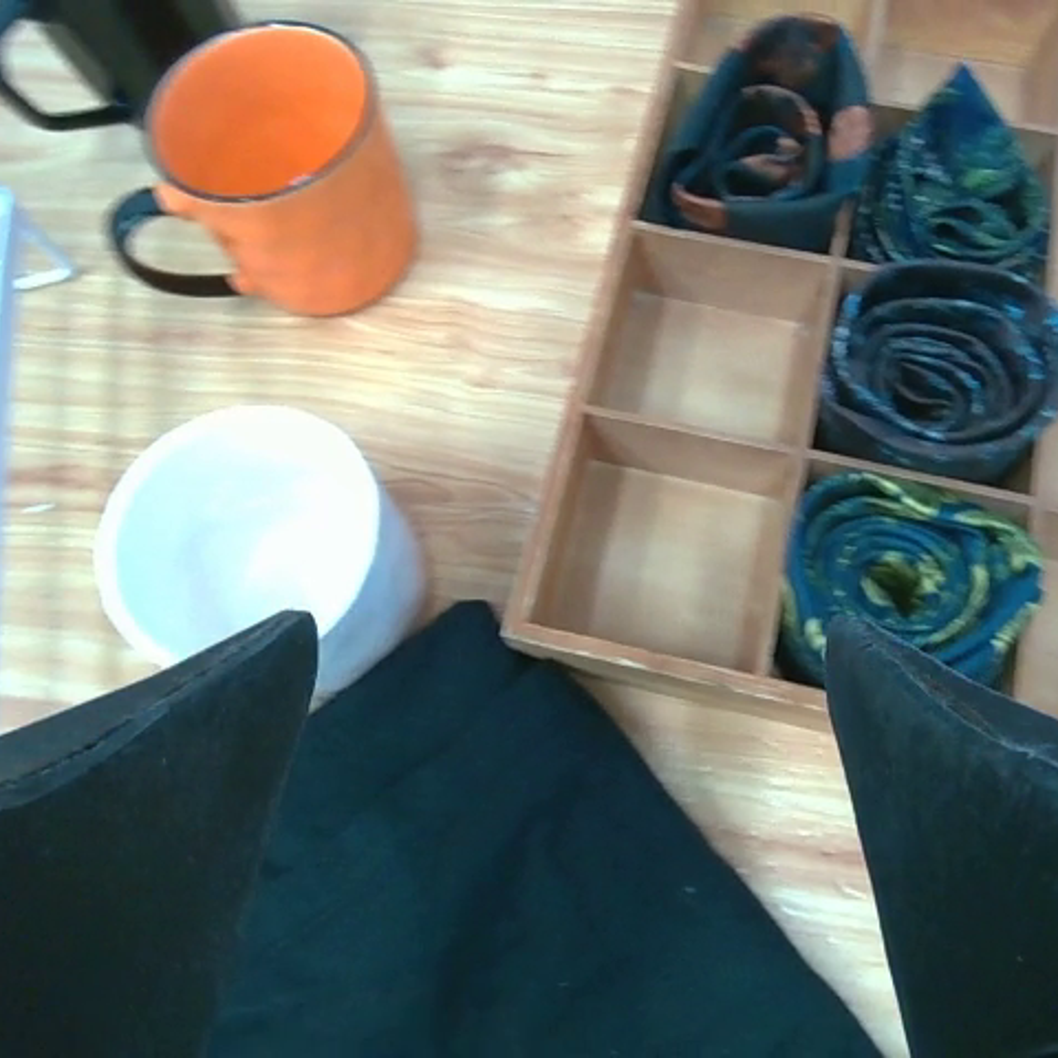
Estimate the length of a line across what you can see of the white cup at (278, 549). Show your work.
True size ≈ 10.5 cm
Edge pixels: (107, 508), (424, 585)
Apparent size = √((424 - 107)² + (585 - 508)²) = 326 px
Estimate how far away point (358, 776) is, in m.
0.296
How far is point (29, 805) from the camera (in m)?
0.076
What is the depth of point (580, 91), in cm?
43.0
